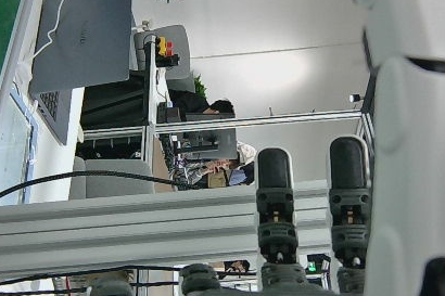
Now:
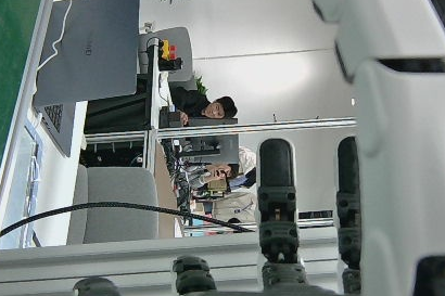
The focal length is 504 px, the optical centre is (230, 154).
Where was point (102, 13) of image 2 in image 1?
[96, 3]
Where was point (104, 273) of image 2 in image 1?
[91, 226]
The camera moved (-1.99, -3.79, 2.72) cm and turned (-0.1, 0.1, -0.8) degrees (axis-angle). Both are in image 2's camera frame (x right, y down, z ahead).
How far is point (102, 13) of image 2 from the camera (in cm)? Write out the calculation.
Match in image 1: (96, 3)
Lens distortion: small
With the camera's turn undone = (96, 3) rotated by (0.1, -0.1, 0.8) degrees = (97, 0)
Shift in y = 0 - 13 = -13 px
Pixels from centre = 0 - 154 = -154 px
Depth = (focal length * move down - pixels from centre * move ahead) / shift = (504 * (-3.79) - (-154) * 2.72) / (-13) = (-1910.16 - (-418.88)) / (-13) = -1491.28 / (-13) = 114.7 cm
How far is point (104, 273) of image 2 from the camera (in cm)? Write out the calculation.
Match in image 1: (91, 226)
Lens distortion: small
With the camera's turn undone = (91, 226) rotated by (0.1, -0.1, 0.8) degrees = (89, 223)
Shift in y = 223 - 273 = -50 px
Pixels from centre = 223 - 154 = 69 px
Depth = (focal length * move down - pixels from centre * move ahead) / shift = (504 * (-3.79) - 69 * 2.72) / (-50) = (-1910.16 - 187.68) / (-50) = -2097.84 / (-50) = 42.0 cm
